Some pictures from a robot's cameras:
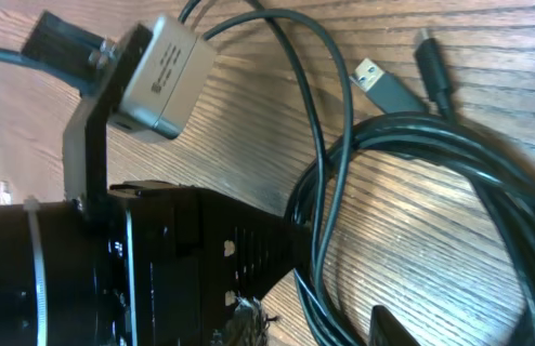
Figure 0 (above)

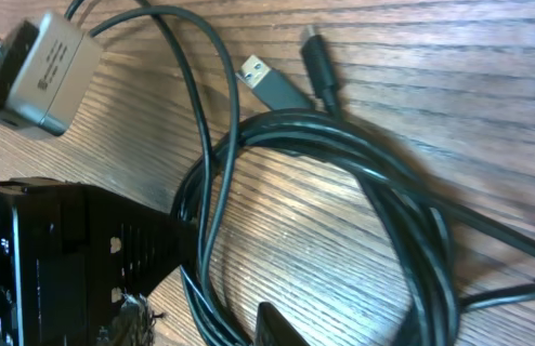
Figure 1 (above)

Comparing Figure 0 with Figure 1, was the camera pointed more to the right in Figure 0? no
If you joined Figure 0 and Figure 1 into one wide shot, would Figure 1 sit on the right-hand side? yes
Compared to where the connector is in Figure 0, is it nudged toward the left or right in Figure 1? left
